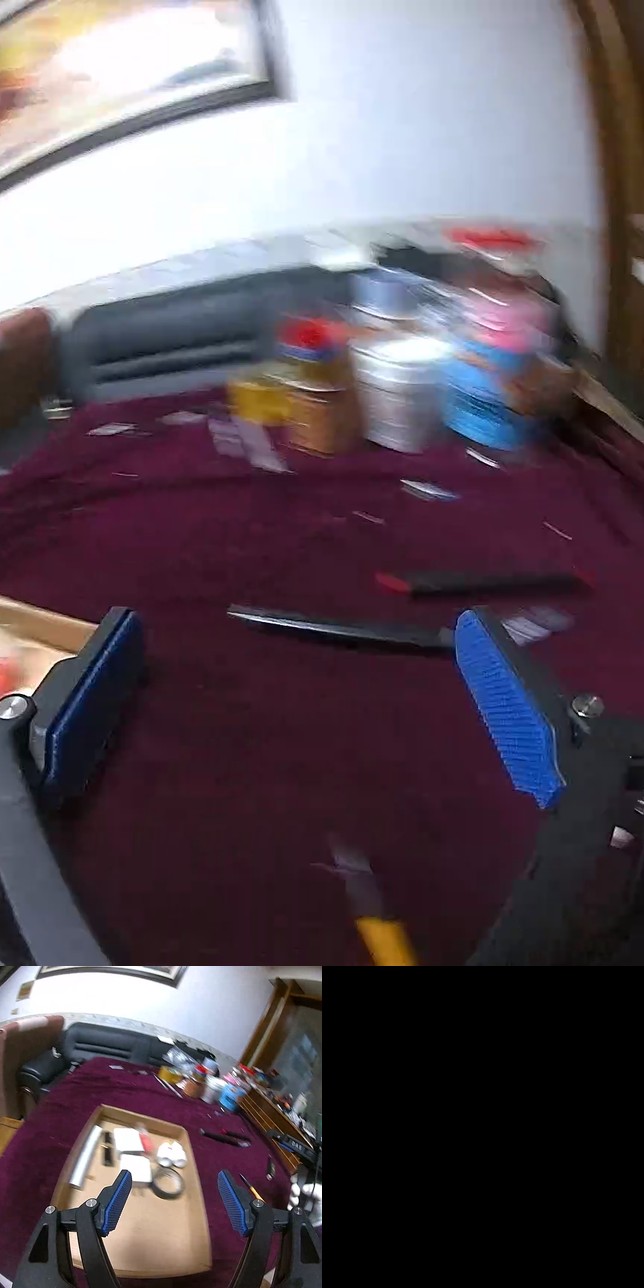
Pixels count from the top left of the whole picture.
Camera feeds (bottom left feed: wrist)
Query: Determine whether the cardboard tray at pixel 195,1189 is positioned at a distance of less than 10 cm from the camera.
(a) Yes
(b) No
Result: b
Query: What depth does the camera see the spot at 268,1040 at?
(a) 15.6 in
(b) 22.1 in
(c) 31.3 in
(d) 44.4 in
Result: d
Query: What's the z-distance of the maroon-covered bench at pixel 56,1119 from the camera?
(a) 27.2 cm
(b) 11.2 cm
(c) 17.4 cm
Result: a
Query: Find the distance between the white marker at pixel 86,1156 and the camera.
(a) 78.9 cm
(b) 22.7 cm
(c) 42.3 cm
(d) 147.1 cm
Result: b
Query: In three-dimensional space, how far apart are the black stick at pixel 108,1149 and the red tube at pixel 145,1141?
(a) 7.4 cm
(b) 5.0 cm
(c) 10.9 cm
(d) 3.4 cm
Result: a
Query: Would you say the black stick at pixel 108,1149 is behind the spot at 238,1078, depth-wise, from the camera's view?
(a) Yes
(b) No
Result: b
